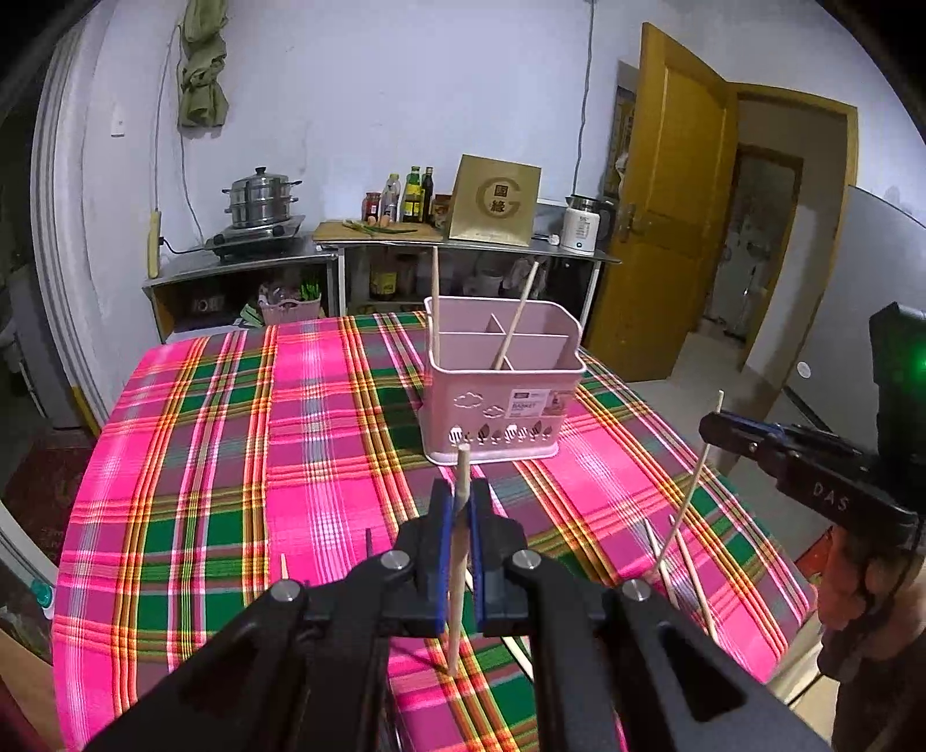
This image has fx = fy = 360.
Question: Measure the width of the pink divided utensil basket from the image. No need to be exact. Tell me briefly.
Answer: Somewhere near 14 centimeters.

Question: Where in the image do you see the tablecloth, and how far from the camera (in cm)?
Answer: (230, 434), 34 centimeters

